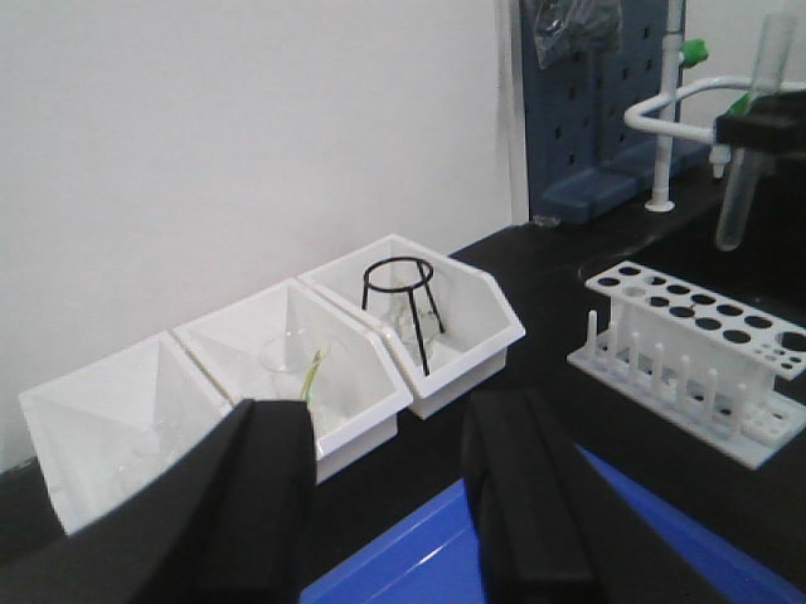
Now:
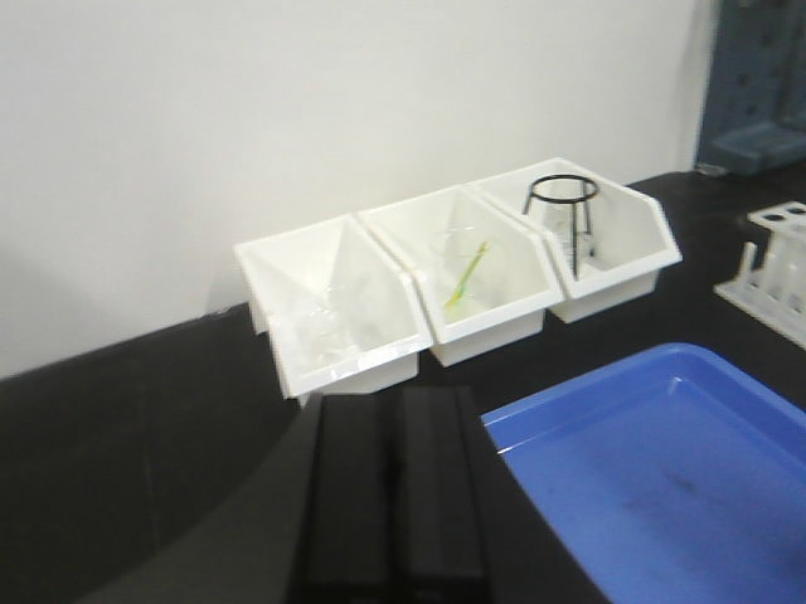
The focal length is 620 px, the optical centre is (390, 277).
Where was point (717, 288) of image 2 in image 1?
[570, 358]
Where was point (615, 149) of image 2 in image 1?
[451, 213]
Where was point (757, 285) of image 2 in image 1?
[606, 347]
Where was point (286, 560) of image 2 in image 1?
on the gripper
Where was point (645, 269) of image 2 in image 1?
[492, 351]
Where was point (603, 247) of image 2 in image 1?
[452, 322]
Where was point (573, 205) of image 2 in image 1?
[410, 293]
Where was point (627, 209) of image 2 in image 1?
[467, 287]
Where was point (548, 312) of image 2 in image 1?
[401, 412]
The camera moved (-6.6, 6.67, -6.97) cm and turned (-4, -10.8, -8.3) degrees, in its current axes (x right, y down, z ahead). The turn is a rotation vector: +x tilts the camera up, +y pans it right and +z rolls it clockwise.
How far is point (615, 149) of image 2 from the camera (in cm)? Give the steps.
In image 1: (451, 213)
Lens distortion: small
Without the rotation = (451, 213) rotated by (4, 10.8, 8.3) degrees = (586, 184)
Shift in y = 184 - 149 = 35 px
Pixels from centre = 184 - 277 = -93 px
Depth = (focal length * move down - pixels from centre * move ahead) / shift = (620 * 6.67 - (-93) * (-6.97)) / 35 = (4135.4 - 648.21) / 35 = 3487.19 / 35 = 99.6 cm
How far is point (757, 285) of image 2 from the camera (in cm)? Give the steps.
In image 1: (606, 347)
Lens distortion: small
Without the rotation = (606, 347) rotated by (4, 10.8, 8.3) degrees = (735, 349)
Shift in y = 349 - 285 = 64 px
Pixels from centre = 349 - 277 = 72 px
Depth = (focal length * move down - pixels from centre * move ahead) / shift = (620 * 6.67 - 72 * (-6.97)) / 64 = (4135.4 - (-501.84)) / 64 = 4637.24 / 64 = 72.5 cm
